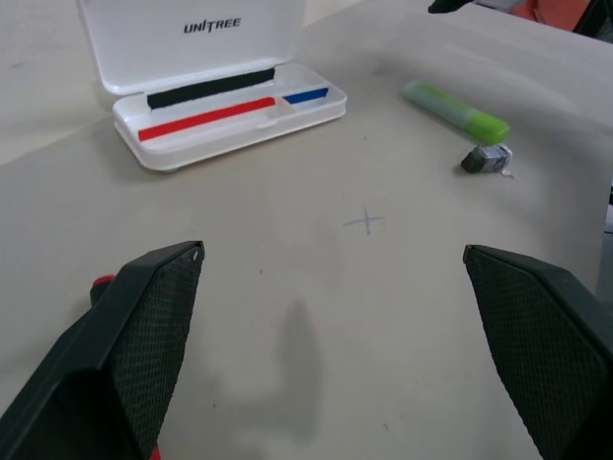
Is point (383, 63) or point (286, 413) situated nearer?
point (286, 413)

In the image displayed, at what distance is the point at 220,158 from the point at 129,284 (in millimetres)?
242

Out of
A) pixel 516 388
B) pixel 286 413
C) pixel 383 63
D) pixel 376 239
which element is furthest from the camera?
pixel 383 63

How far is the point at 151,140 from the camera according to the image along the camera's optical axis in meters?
0.30

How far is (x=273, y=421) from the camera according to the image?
17.5cm

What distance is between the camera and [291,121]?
1.082 ft

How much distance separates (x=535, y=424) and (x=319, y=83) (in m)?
0.35

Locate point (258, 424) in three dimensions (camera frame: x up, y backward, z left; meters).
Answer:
(-0.087, -0.173, 0.022)

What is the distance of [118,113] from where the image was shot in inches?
11.91

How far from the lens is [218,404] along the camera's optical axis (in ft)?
0.58

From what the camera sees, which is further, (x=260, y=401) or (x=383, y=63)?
(x=383, y=63)

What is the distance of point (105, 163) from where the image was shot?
28.8 cm

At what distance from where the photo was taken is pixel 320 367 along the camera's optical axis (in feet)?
0.64

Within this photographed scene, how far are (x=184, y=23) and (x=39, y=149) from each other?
14.5 cm

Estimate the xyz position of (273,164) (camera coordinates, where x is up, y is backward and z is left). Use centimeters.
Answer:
(5.1, -30.4, 2.5)

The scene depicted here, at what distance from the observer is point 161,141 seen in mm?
302

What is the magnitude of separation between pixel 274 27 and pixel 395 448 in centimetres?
32.7

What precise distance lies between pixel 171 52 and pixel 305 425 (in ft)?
0.91

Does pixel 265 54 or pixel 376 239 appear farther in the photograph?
pixel 265 54

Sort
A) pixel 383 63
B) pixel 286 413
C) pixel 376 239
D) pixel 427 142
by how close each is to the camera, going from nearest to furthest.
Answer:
1. pixel 286 413
2. pixel 376 239
3. pixel 427 142
4. pixel 383 63

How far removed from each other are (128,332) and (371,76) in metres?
0.43

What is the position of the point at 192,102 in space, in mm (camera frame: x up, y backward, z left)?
(111, -338, 99)

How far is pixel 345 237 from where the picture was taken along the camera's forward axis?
257 mm
